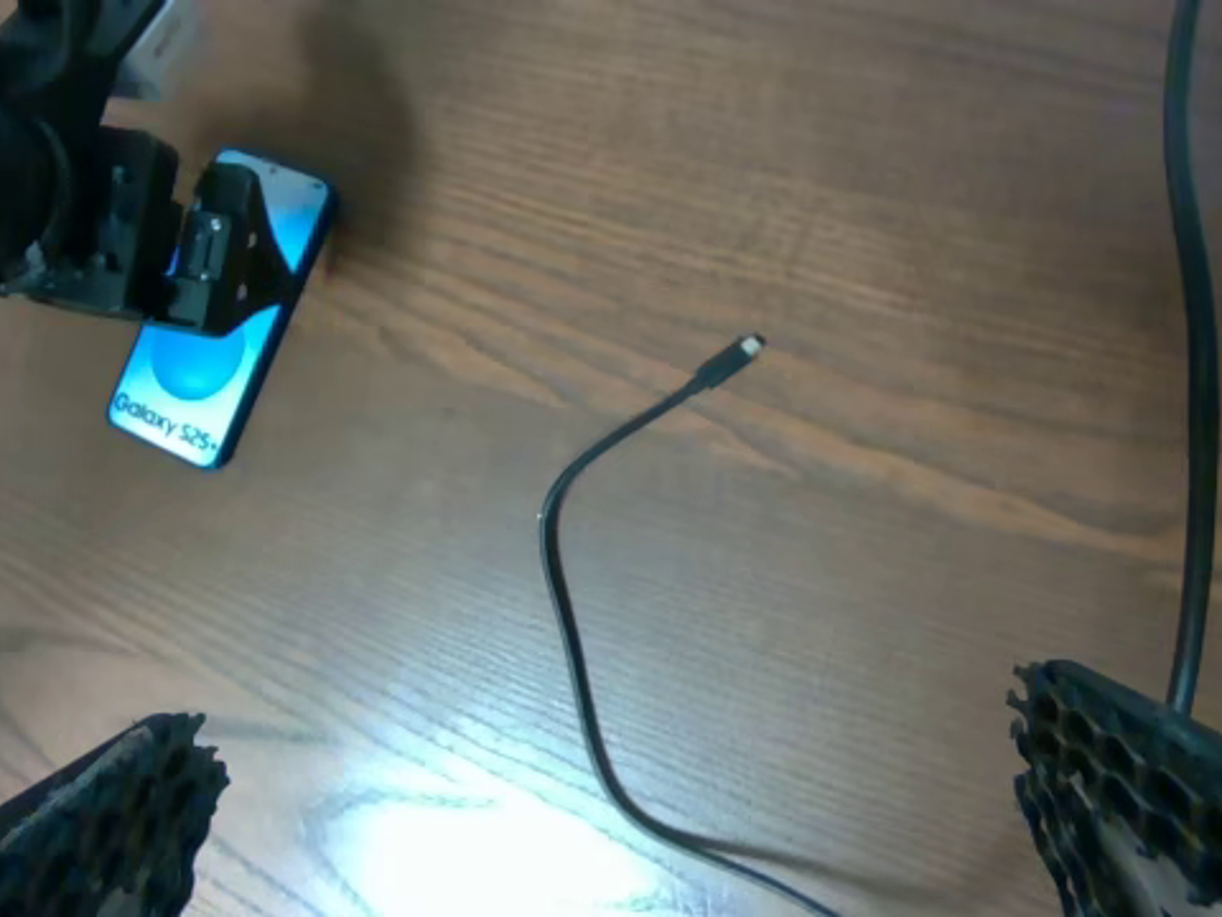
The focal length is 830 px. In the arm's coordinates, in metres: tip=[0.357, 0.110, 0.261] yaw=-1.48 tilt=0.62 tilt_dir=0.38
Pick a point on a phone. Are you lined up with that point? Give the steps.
Phone: at (194, 378)
Spot straight below the gripper: (704, 634)
Gap right in the picture ≈ -0.249 m
Gap up in the picture ≈ 0.120 m
Picture right, in the arm's axes = (cos(yaw), sin(yaw)) = (cos(-1.48), sin(-1.48)) = (0.091, -0.996)
Picture up, in the arm's axes = (-sin(yaw), cos(yaw)) = (0.996, 0.091)
Move = gap right * picture right + gap up * picture up = -0.249 * (0.091, -0.996) + 0.120 * (0.996, 0.091) = (0.097, 0.259) m
New position = tip + move = (0.357, 0.110) + (0.097, 0.259) = (0.454, 0.369) m
Length of the move = sqrt(0.097^2 + 0.259^2) = 0.277 m
Lined up (within 0.02 m)? 0.277 >= 0.02, so no
